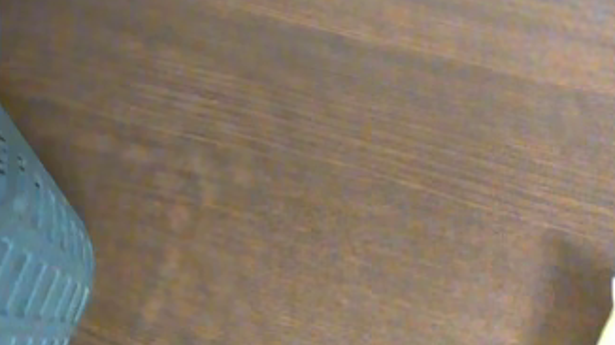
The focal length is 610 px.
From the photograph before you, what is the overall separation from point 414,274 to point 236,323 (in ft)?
0.397

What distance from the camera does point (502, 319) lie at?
40.3cm

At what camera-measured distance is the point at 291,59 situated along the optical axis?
45.9 cm

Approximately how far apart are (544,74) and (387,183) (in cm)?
14.3

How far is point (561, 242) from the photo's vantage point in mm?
420

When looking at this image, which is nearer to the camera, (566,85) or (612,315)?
(612,315)

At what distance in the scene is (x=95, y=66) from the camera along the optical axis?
45.3cm

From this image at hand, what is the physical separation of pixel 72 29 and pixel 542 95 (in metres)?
0.354

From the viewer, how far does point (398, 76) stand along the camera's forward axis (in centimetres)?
45.7

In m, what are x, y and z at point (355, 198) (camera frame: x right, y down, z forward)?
(0.032, 0.018, 0.426)

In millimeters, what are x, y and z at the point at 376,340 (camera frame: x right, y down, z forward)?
(43, 108, 396)

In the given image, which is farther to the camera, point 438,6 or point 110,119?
point 438,6

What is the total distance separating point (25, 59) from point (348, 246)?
281mm

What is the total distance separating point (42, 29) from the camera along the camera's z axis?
46.2 cm

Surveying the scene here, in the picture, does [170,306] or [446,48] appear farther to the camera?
[446,48]

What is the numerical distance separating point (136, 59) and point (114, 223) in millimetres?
128

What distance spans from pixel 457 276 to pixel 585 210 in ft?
0.327

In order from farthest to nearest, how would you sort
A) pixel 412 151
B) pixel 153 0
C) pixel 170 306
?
1. pixel 153 0
2. pixel 412 151
3. pixel 170 306

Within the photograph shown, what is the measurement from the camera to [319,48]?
46.3 centimetres

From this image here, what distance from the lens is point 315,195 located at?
42.6 centimetres

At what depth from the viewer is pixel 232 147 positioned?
17.12 inches

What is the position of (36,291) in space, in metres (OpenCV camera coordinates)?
(-0.126, 0.055, 0.272)

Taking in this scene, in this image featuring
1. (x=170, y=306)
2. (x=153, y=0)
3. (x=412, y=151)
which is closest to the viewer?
(x=170, y=306)
